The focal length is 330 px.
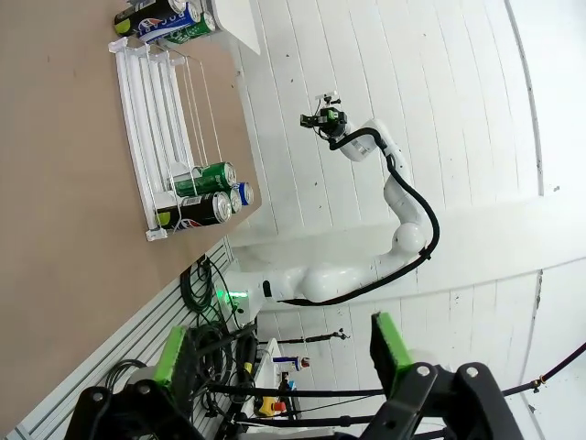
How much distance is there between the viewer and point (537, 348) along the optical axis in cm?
236.1

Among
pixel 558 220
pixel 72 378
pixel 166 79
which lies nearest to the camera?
pixel 72 378

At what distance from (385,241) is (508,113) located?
1221mm

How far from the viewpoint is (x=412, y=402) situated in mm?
88

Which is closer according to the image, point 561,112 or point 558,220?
point 561,112

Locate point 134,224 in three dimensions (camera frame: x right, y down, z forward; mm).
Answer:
(-275, 0, 535)

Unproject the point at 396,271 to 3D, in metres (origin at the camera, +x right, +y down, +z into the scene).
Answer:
(0.329, 0.150, 1.010)

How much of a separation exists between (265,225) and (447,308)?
156.4cm

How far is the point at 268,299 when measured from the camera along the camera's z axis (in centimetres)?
112.5

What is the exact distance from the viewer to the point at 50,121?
35.9cm

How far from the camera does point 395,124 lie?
1940mm

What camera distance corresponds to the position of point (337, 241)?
224.3cm

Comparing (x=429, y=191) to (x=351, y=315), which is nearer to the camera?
(x=429, y=191)

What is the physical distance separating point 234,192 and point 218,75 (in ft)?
1.756

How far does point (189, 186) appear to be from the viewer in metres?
0.624

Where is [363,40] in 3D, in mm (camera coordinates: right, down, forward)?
(433, -1118, 1785)

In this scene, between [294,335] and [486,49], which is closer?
[486,49]

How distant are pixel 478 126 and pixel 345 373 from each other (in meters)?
2.201

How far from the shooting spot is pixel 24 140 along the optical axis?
31.5 cm

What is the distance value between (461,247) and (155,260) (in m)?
2.136

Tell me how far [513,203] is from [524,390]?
5.088ft

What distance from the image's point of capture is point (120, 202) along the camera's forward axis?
0.505m

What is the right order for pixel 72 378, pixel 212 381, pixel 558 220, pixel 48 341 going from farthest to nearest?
pixel 558 220
pixel 212 381
pixel 72 378
pixel 48 341
